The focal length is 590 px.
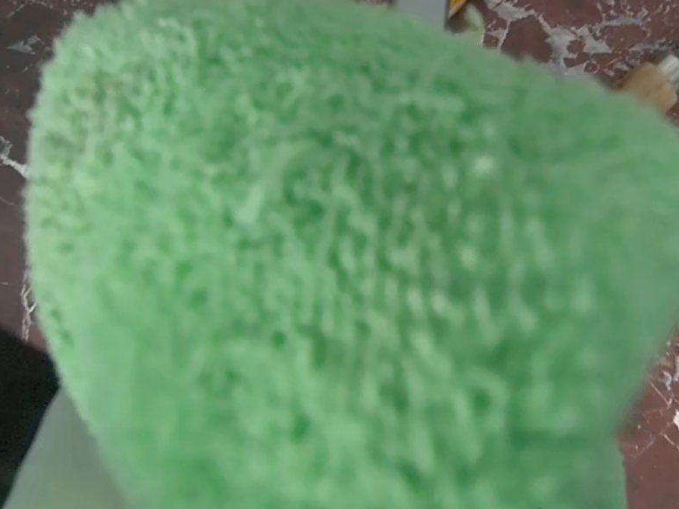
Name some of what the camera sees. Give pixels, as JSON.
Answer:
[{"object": "green rag", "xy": [377, 294]}]

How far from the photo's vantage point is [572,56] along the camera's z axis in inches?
9.26

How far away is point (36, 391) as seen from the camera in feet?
0.367

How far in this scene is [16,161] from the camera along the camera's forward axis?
1.035ft

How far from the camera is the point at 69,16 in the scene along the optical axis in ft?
0.963

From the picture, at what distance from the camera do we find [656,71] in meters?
0.211
